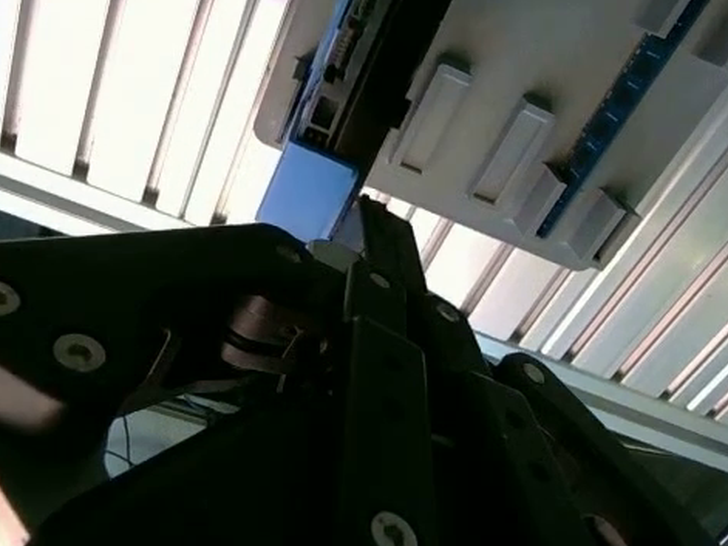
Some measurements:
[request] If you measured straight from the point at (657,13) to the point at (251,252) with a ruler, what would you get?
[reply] 25.3 centimetres
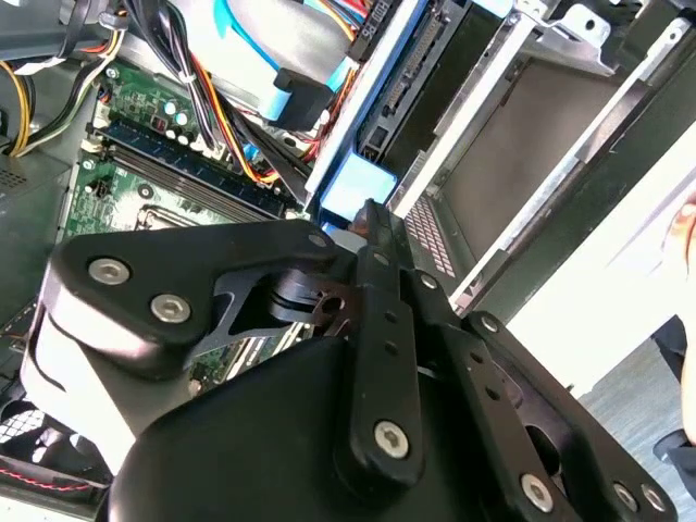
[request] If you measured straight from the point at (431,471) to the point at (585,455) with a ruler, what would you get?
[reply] 4.0 centimetres
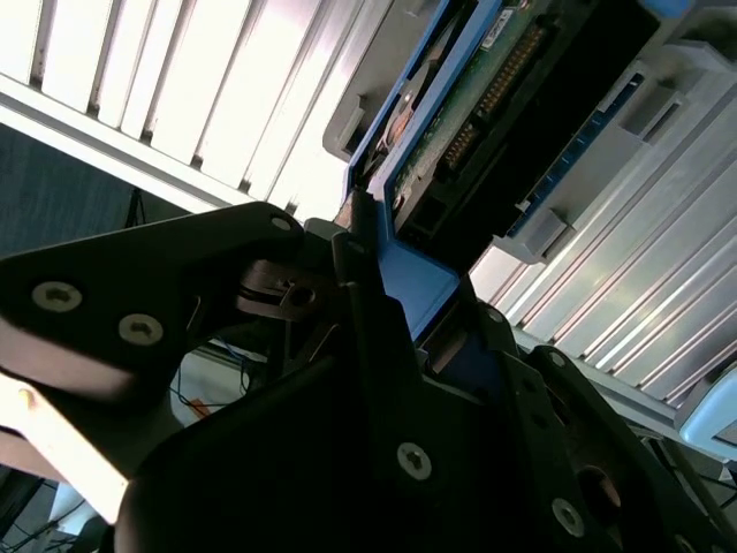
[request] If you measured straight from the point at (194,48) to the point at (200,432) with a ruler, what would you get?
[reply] 31.7 centimetres
